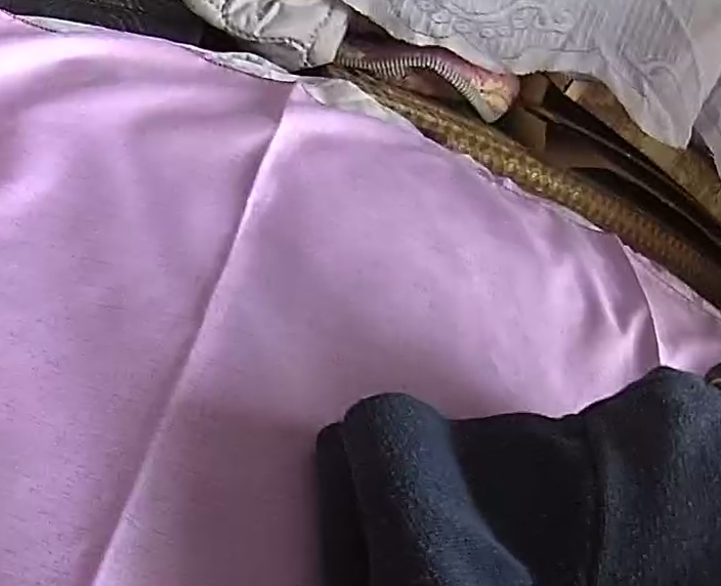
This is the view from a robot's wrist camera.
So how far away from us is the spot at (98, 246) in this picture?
22.9 cm

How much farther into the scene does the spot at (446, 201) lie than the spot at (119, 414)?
16.8 cm

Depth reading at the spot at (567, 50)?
46.9 cm

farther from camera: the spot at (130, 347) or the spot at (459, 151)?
The spot at (459, 151)

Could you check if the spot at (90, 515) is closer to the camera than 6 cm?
Nope

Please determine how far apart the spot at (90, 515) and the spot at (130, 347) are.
6.7 cm

